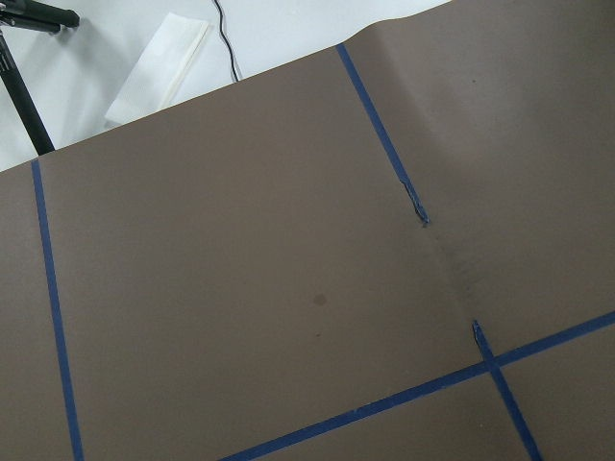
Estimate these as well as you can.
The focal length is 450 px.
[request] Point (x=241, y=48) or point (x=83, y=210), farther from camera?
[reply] point (x=241, y=48)
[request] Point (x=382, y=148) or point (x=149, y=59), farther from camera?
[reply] point (x=149, y=59)
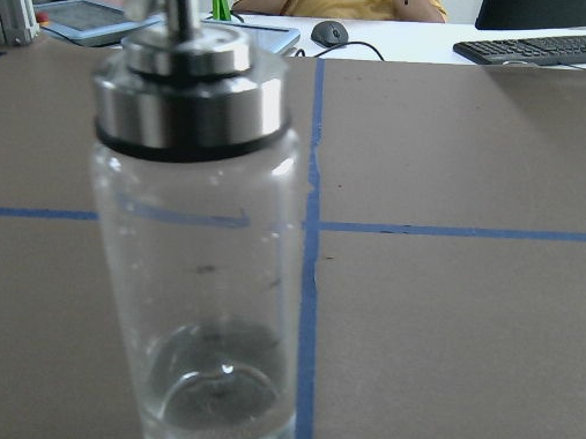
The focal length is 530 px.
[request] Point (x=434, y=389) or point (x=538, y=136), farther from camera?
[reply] point (x=538, y=136)
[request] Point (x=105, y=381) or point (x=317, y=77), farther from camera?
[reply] point (x=317, y=77)
